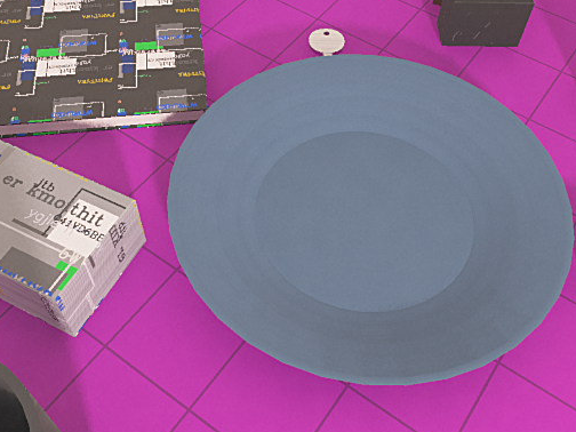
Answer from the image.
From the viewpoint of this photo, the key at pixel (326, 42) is 0.433 m away.
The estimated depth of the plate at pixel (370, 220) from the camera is 0.355 m.
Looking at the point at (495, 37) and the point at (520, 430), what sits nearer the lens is the point at (520, 430).
